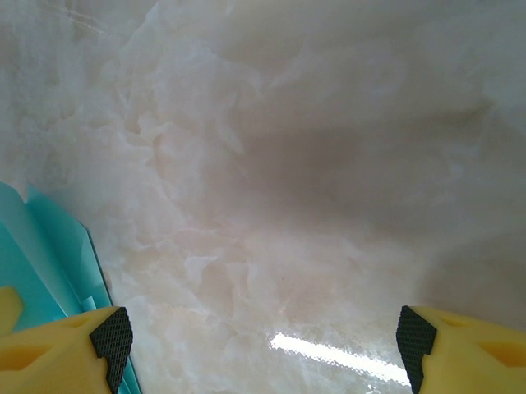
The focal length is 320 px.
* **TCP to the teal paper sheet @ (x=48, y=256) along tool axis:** 12.5 centimetres
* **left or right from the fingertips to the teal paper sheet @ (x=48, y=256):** left
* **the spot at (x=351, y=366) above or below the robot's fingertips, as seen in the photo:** below
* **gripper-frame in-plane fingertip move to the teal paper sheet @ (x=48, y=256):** left by 15.8 centimetres; down by 6.6 centimetres
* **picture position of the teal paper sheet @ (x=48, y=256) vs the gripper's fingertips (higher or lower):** higher
